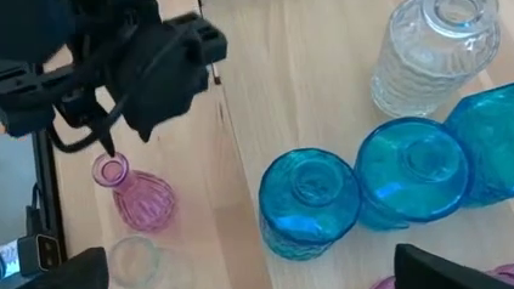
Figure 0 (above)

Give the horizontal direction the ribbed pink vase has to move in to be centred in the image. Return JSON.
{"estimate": "right"}
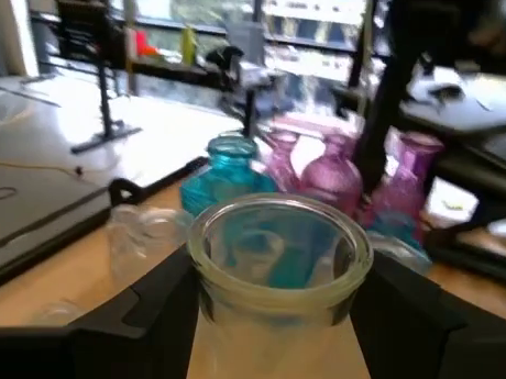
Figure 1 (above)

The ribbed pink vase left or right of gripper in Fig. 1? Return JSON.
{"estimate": "right"}
